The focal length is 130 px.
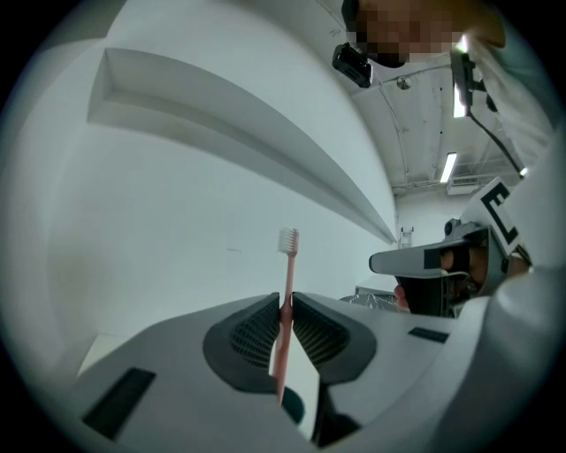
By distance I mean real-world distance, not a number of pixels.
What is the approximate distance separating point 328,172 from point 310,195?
159mm

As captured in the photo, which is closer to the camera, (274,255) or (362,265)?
(274,255)

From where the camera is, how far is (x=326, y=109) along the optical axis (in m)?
0.569

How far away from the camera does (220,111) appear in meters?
0.327

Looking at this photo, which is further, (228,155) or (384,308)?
(384,308)

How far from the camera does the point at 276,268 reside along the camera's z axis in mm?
508

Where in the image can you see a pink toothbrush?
(287, 291)

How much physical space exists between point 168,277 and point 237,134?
49.8cm

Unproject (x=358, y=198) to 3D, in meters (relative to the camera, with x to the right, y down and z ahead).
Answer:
(0.574, -0.230, 0.921)

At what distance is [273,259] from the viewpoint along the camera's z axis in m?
0.500

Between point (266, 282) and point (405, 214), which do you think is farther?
point (405, 214)

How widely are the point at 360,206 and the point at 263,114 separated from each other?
1057 millimetres

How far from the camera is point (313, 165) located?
2.001 ft

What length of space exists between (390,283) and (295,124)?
1.576 meters

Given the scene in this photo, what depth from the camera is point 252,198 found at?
1.467 feet

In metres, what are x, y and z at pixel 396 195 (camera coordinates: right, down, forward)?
(3.941, -1.142, 3.733)

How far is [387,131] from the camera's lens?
1.613m

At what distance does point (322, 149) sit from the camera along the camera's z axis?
48.4cm
